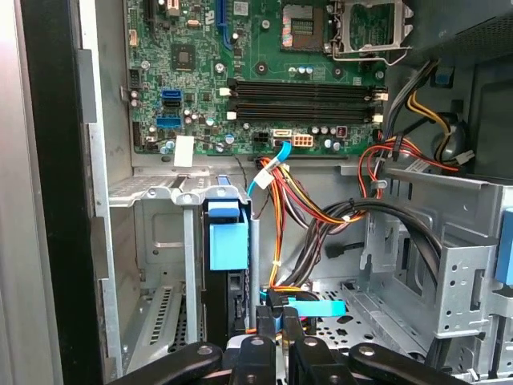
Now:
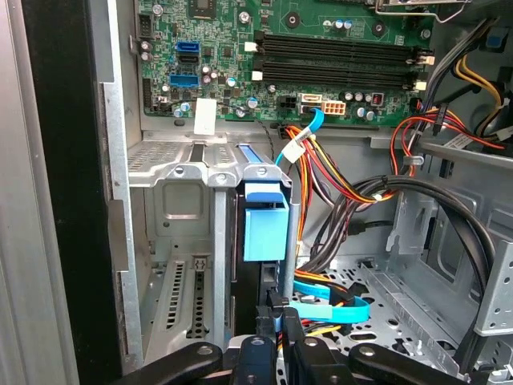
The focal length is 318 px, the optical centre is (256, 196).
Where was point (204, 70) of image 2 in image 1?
[186, 112]
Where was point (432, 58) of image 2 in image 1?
[386, 95]
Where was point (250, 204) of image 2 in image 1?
[213, 219]
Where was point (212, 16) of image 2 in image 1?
[191, 68]
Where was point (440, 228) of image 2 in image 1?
[414, 249]
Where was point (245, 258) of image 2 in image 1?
[211, 267]
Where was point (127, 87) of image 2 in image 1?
[118, 129]
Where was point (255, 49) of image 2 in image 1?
[229, 93]
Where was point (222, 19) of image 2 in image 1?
[200, 70]
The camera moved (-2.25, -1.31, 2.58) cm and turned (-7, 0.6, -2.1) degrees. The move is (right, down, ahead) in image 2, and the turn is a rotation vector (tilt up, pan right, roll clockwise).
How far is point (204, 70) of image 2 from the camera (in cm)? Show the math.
In image 1: (186, 112)
Lens distortion: small
Without the rotation = (186, 112) rotated by (7, -0.6, 2.1) degrees = (183, 66)
Disparity in x = 183 - 204 = -21 px
Pixels from centre = 183 - 256 = -73 px
Depth = (focal length * move right - pixels from centre * move ahead) / disparity = (318 * (-2.25) - (-73) * 2.58) / (-21) = (-715.5 - (-188.34)) / (-21) = -527.16 / (-21) = 25.1 cm
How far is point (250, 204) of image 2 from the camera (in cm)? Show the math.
In image 1: (213, 219)
Lens distortion: small
Without the rotation = (213, 219) rotated by (7, -0.6, 2.1) degrees = (210, 178)
Disparity in x = 210 - 250 = -40 px
Pixels from centre = 210 - 256 = -46 px
Depth = (focal length * move right - pixels from centre * move ahead) / disparity = (318 * (-2.25) - (-46) * 2.58) / (-40) = (-715.5 - (-118.68)) / (-40) = -596.82 / (-40) = 14.9 cm
